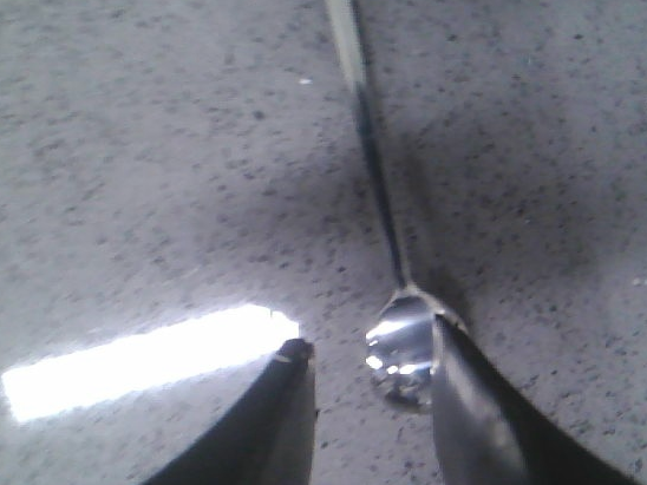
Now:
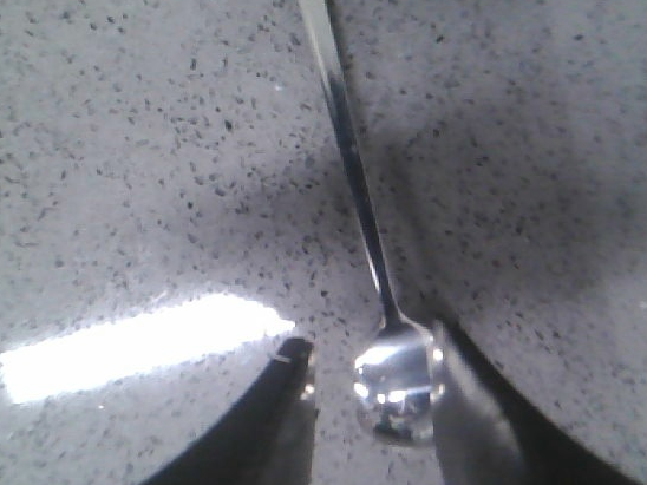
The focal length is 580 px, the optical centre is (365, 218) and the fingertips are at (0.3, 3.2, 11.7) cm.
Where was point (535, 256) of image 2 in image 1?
[535, 236]
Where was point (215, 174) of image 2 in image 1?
[245, 159]
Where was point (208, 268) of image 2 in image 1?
[236, 246]
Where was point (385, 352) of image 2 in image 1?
[396, 324]
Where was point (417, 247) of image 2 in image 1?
[427, 227]
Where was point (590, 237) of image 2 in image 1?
[586, 219]
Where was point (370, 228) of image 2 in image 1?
[385, 209]
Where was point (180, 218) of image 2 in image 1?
[211, 200]
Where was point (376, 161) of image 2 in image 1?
[391, 148]
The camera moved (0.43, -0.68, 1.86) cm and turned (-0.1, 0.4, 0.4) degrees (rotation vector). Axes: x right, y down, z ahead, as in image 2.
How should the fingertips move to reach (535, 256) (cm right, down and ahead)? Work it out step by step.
In image 1: (535, 236)
Lens distortion: small
Without the rotation = (535, 236) rotated by (0.1, -0.4, -0.4) degrees = (531, 234)
Disparity in y = 234 - 256 = -22 px
Pixels from centre = 234 - 218 = 16 px
Depth = (focal length · move down - pixels from centre · move ahead) / disparity = (580 · (-0.68) - 16 · 1.86) / (-22) = (-394.4 - 29.76) / (-22) = -424.16 / (-22) = 19.3 cm
Right of the camera = (x - centre x) · depth / focal length = (535 - 365) · 19.3 / 580 = 5.7 cm
Down from the camera = (y - centre y) · depth / focal length = (256 - 218) · 19.3 / 580 = 1.3 cm
From the fingertips = (right, down, depth) - fingertips = (5.7, 1.3, 19.3) - (0.3, 3.2, 11.7) = (5.4, -1.9, 7.6) cm
Between the fingers? no
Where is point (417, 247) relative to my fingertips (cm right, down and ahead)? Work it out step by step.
In image 1: (427, 227)
Lens distortion: small
Without the rotation = (427, 227) rotated by (0.1, -0.4, -0.4) degrees = (423, 226)
Disparity in y = 226 - 247 = -21 px
Pixels from centre = 226 - 218 = 8 px
Depth = (focal length · move down - pixels from centre · move ahead) / disparity = (580 · (-0.68) - 8 · 1.86) / (-21) = (-394.4 - 14.88) / (-21) = -409.28 / (-21) = 19.5 cm
Right of the camera = (x - centre x) · depth / focal length = (417 - 365) · 19.5 / 580 = 1.7 cm
Down from the camera = (y - centre y) · depth / focal length = (247 - 218) · 19.5 / 580 = 1.0 cm
From the fingertips = (right, down, depth) - fingertips = (1.7, 1.0, 19.5) - (0.3, 3.2, 11.7) = (1.4, -2.2, 7.8) cm
Between the fingers? no
